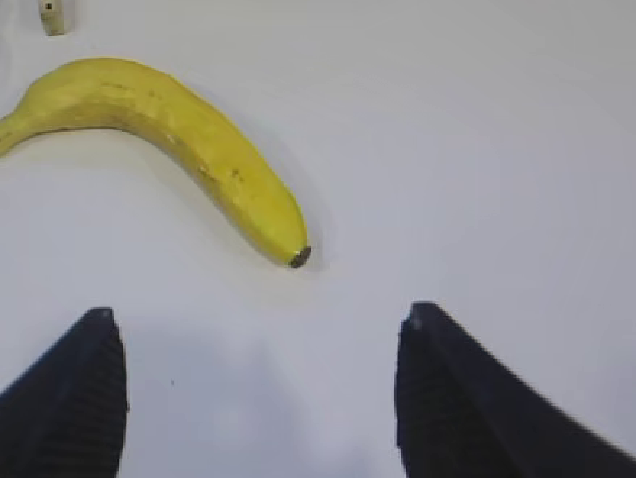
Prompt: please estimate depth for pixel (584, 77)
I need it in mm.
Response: 448 mm.

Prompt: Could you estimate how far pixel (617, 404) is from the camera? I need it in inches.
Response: 13.9 in.

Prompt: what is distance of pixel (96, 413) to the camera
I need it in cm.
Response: 10.0 cm.

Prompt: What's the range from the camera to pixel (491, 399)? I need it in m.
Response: 0.090 m.

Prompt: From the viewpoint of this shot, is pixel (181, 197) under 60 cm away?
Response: Yes.

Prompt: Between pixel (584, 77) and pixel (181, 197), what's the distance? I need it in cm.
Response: 25.8 cm.

